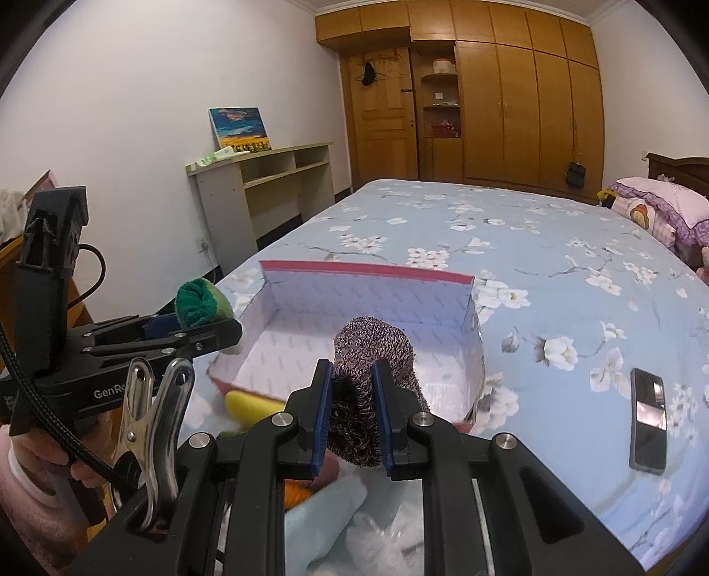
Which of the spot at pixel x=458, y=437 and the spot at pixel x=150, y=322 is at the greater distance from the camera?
The spot at pixel x=150, y=322, by depth.
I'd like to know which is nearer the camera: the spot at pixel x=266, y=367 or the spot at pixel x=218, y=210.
The spot at pixel x=266, y=367 sits closer.
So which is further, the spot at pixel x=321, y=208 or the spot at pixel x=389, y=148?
My answer is the spot at pixel x=389, y=148.
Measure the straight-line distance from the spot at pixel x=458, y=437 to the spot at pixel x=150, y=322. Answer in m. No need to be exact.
They're about 0.2 m apart.
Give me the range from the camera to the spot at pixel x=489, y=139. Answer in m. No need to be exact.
The spot at pixel x=489, y=139 sits about 2.1 m away.
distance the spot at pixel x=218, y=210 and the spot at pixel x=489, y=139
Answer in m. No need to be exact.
Estimated: 2.5 m.
